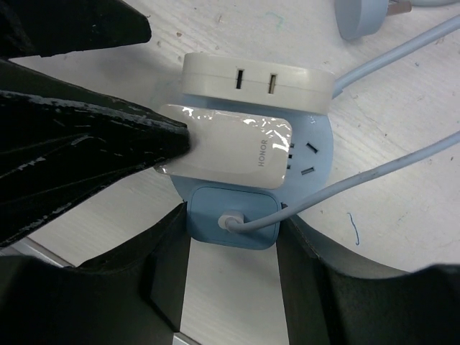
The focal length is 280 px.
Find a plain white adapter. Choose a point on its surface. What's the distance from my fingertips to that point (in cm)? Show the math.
Where the fingertips would meet: pixel (233, 211), depth: about 14.9 cm
Plain white adapter: pixel (240, 149), depth: about 11.3 cm
Ahead = object depth - fingertip depth = 11.3 - 14.9 = -3.6 cm
Right of the fingertips: about 0.3 cm
Down from the fingertips: about -2.9 cm
Straight-line distance = sqrt(ahead^2 + right^2 + down^2) = sqrt((-3.6)^2 + 0.3^2 + (-2.9)^2) = 4.6 cm
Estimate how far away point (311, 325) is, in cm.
7.8
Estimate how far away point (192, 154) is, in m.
0.115
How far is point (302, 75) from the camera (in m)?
0.110
